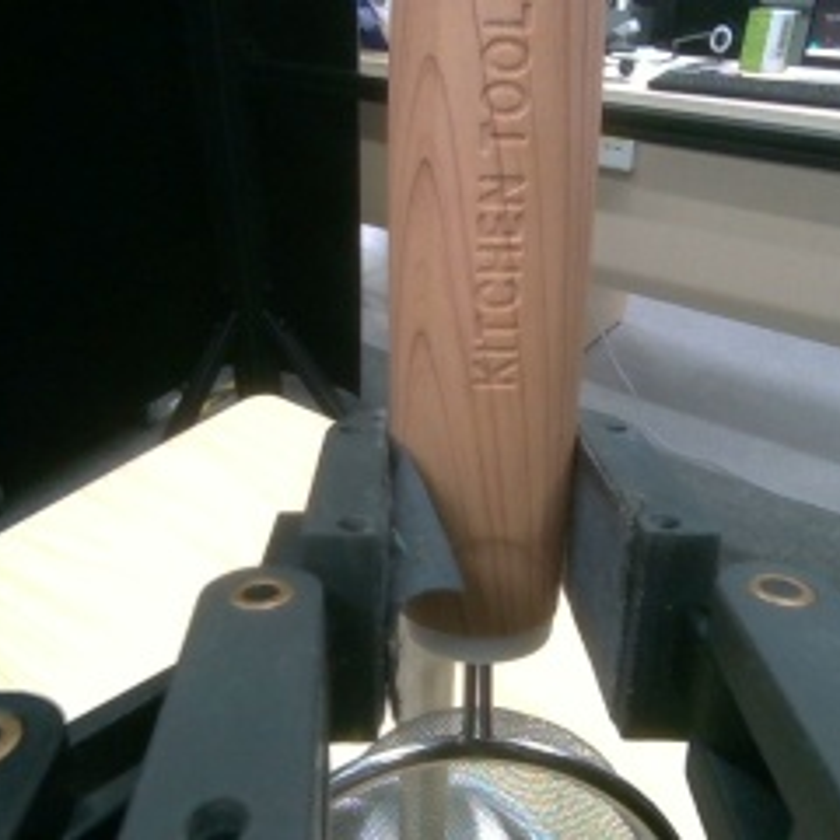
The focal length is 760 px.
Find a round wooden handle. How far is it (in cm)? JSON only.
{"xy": [495, 61], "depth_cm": 8.0}
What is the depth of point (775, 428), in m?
2.006
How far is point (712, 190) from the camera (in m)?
1.553
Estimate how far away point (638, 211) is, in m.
1.662
